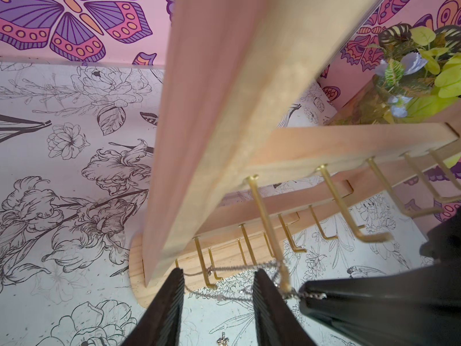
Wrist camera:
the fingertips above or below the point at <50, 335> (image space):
above
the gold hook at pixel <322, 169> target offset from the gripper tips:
4.7 centimetres right / 4.8 centimetres up / 1.7 centimetres forward
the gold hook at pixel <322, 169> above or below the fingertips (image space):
above
